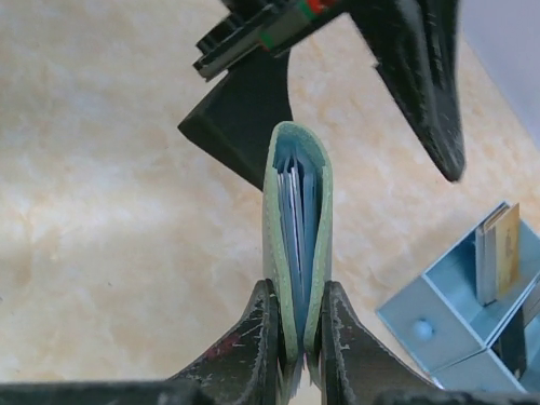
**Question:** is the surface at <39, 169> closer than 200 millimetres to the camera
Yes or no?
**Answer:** no

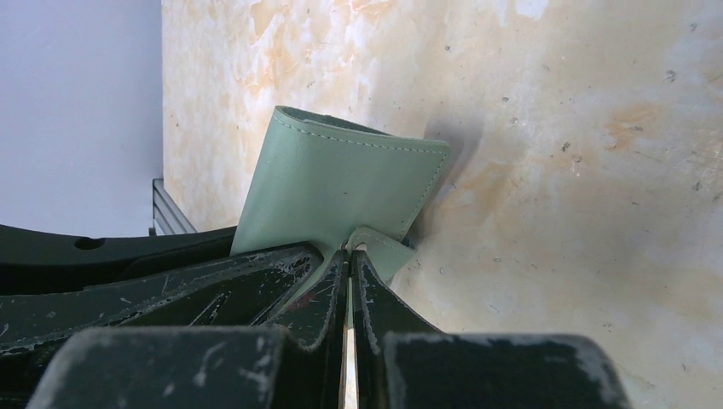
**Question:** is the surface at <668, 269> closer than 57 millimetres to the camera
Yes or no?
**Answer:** no

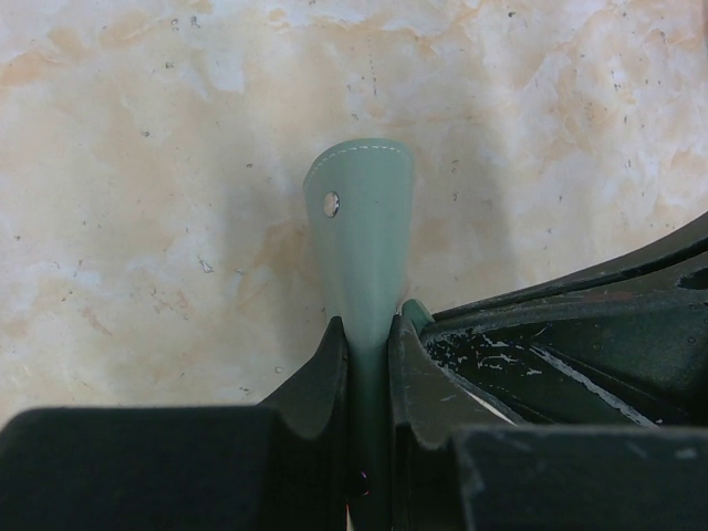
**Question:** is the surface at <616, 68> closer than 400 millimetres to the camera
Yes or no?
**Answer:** yes

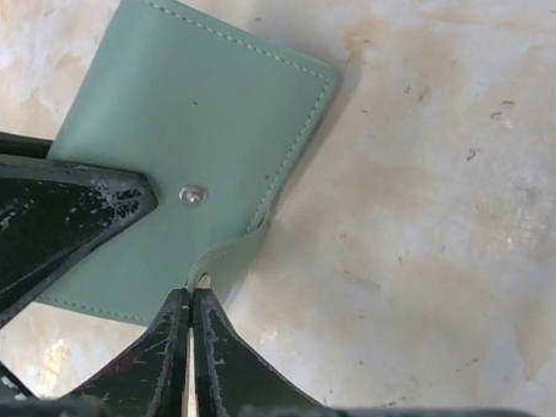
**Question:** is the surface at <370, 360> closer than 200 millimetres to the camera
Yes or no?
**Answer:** yes

